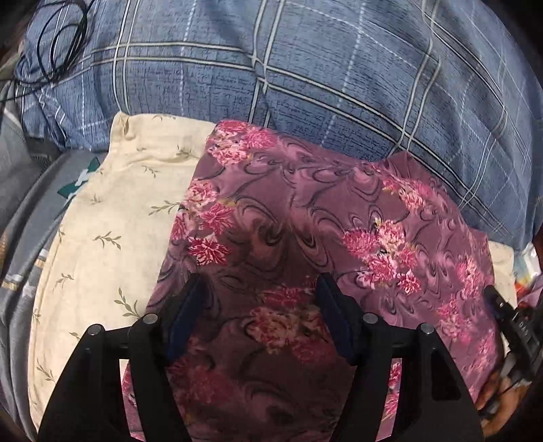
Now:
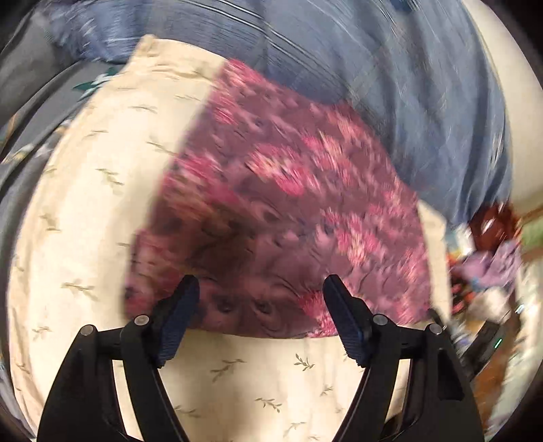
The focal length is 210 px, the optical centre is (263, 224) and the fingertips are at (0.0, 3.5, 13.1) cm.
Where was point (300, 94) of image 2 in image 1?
[332, 150]
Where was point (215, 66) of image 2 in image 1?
[203, 137]
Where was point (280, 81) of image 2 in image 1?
[299, 135]
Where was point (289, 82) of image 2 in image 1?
[313, 138]
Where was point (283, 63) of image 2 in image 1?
[296, 112]
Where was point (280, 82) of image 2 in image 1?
[299, 136]
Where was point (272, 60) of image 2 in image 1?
[279, 111]
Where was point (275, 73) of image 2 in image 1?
[289, 129]
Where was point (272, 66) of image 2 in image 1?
[282, 121]
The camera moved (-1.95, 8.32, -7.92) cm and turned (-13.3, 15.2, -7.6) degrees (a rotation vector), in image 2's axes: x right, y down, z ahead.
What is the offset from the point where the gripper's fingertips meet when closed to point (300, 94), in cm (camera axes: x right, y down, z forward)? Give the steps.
In image 1: (332, 150)
Lens distortion: too large to triangulate
Depth by eye ~ 26.1 cm
Right of the camera ~ 5.4 cm
Down from the camera ~ -18.9 cm
From the fingertips = (right, down, depth) - fingertips = (5.4, -18.9, 26.1) - (0.0, 3.5, 13.1) = (5.4, -22.4, 13.0) cm
Between the fingers? no
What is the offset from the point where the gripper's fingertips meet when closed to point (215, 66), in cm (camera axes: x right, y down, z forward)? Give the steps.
In image 1: (203, 137)
Lens distortion: too large to triangulate
Depth by eye ~ 21.4 cm
Right of the camera ~ -6.3 cm
Down from the camera ~ -20.8 cm
From the fingertips = (right, down, depth) - fingertips = (-6.3, -20.8, 21.4) - (0.0, 3.5, 13.1) = (-6.3, -24.3, 8.3) cm
Between the fingers? no
